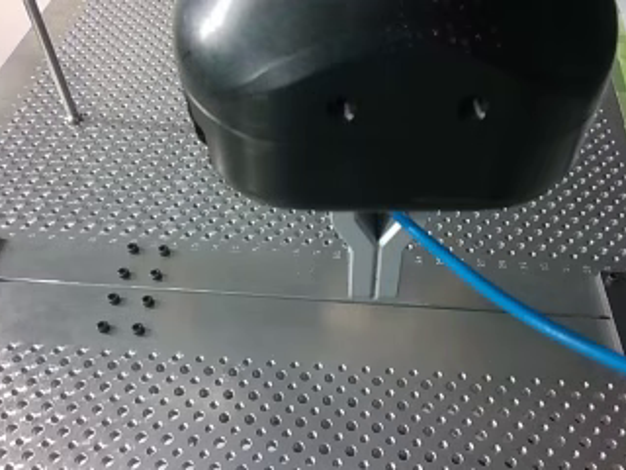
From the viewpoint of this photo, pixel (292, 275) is 56.0 centimetres away.
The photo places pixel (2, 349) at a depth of 50.7 centimetres.
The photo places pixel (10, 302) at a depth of 53.9 centimetres.
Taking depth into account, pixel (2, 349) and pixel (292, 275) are 25.4 centimetres apart.
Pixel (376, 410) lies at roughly 46.7 centimetres from the camera.
